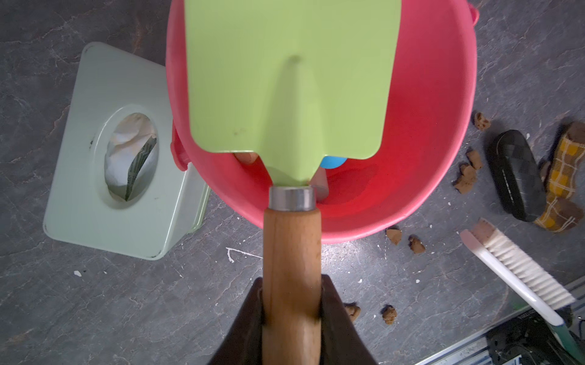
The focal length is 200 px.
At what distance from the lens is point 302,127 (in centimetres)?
7.0

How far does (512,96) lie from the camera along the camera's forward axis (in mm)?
365

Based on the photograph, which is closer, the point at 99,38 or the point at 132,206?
the point at 132,206

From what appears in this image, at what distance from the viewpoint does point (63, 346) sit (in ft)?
0.951

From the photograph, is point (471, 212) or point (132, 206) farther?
point (471, 212)

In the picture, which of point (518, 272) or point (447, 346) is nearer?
point (518, 272)

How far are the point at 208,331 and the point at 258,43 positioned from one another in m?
0.390

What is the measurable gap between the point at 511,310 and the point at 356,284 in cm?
34.9

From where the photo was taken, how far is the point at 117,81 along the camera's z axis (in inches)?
7.13

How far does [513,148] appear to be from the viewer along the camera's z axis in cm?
33.5

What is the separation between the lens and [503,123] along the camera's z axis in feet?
1.206

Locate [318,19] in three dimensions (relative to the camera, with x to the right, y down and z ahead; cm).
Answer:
(0.9, -4.8, 6.7)

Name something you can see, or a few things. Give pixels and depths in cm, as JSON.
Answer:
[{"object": "hand trowel", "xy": [291, 78], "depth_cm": 6.8}, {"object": "coral-pink bucket", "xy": [436, 127], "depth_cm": 16.1}]

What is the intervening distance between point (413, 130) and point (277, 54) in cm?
15.9

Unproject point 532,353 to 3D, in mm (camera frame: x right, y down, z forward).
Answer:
(476, 334, 405)

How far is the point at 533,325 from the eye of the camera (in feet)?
1.322

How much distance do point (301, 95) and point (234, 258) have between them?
0.982 ft

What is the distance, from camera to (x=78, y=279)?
0.929 ft
